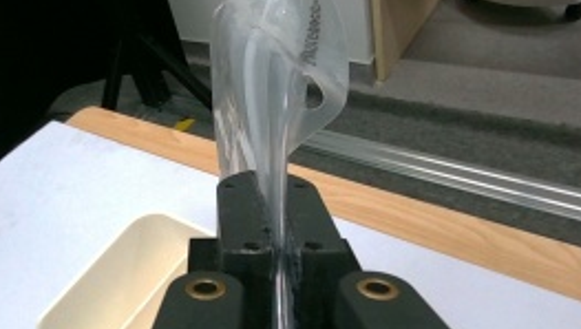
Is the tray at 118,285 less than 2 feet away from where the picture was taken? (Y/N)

Y

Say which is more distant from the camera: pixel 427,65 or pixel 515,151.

pixel 427,65

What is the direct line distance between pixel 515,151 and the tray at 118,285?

around 3.9 feet

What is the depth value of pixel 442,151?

around 4.5 feet

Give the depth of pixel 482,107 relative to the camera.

around 4.8 feet

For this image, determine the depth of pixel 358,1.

around 4.7 feet

